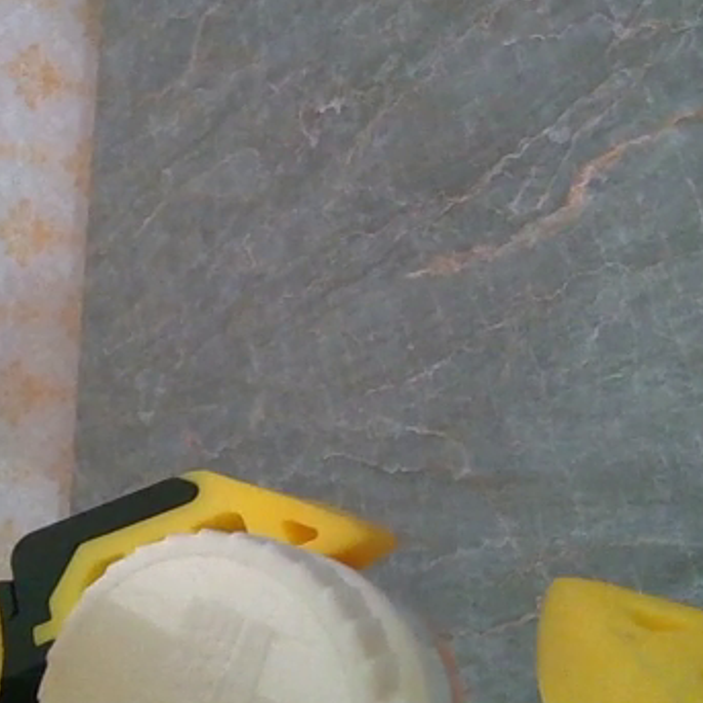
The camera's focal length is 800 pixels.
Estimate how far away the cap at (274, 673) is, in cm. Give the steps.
True span ≈ 5.0 cm
Endpoints: (46, 673), (445, 673)
Span in the image = 445 − 46 = 399 px
Distance from the camera = focal length × true span ÷ span in the image = 800 × 5.0 ÷ 399 = 10.0 cm
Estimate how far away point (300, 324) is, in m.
0.476
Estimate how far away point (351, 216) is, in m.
0.449
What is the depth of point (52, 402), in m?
0.730
